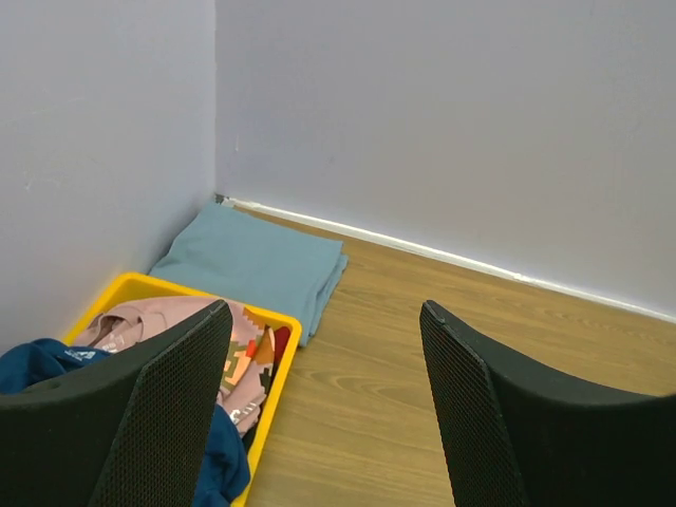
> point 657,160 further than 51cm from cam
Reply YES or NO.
YES
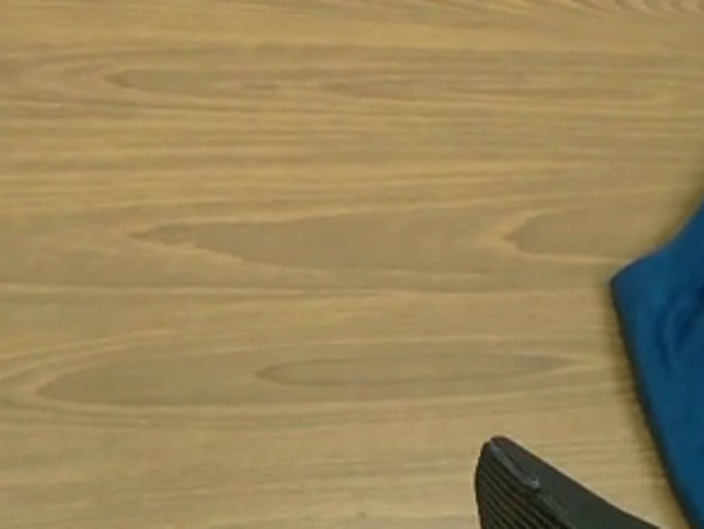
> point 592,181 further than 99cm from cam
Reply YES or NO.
NO
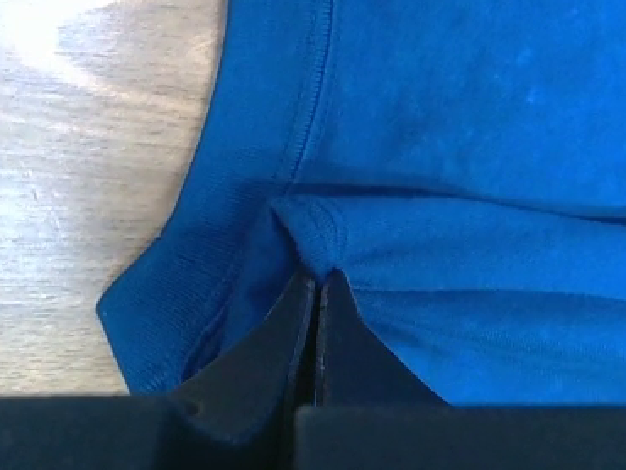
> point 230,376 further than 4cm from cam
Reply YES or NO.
YES
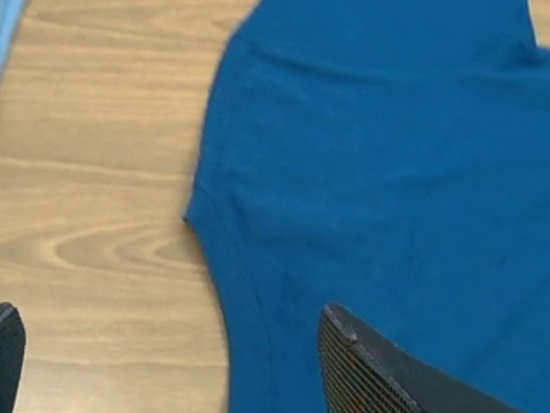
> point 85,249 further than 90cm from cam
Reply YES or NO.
NO
